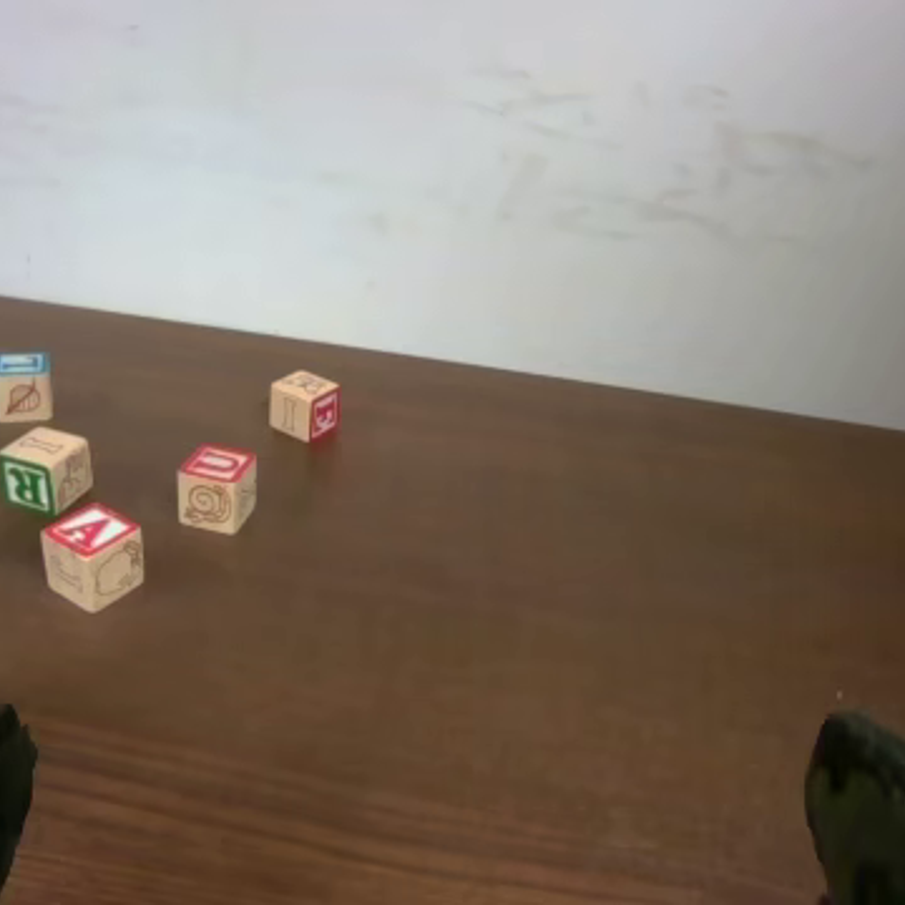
Q: How far is the red-lettered block at (96, 539) from me, looking through this camera?
A: About 34.3 cm
Q: does the gripper need to shift left to line up with the red-lettered block at (96, 539)
True or false?
A: True
